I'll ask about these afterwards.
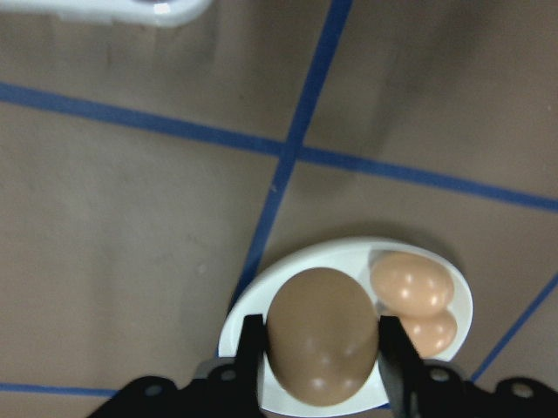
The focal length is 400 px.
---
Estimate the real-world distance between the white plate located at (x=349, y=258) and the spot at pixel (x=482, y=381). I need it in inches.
8.8 inches
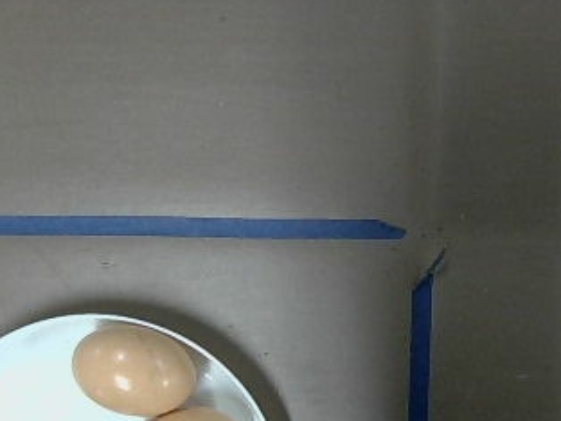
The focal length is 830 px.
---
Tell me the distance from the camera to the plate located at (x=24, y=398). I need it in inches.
16.9 inches
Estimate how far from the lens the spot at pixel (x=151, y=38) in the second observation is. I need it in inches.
16.1 inches
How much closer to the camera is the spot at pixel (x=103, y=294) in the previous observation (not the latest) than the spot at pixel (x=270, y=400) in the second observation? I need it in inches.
6.2 inches
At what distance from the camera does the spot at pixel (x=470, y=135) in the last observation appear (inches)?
15.6 inches
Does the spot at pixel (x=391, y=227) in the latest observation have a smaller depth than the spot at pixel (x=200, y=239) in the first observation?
No
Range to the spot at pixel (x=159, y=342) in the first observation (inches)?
11.5 inches
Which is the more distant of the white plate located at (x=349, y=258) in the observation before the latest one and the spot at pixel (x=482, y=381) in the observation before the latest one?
The spot at pixel (x=482, y=381) in the observation before the latest one
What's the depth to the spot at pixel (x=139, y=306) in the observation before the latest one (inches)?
10.7 inches
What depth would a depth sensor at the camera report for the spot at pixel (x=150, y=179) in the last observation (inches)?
16.4 inches
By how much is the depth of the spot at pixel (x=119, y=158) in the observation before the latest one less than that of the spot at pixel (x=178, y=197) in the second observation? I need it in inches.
7.8 inches
